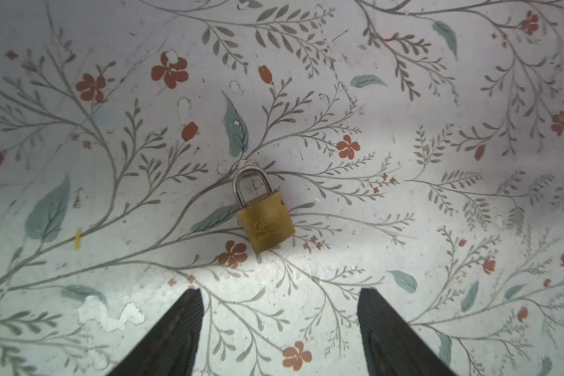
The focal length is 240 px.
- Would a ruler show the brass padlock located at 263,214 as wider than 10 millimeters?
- Yes.
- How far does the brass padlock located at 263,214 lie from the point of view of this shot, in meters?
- Roughly 0.126 meters from the viewpoint.
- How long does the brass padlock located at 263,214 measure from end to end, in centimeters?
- It's about 4.3 centimeters long.
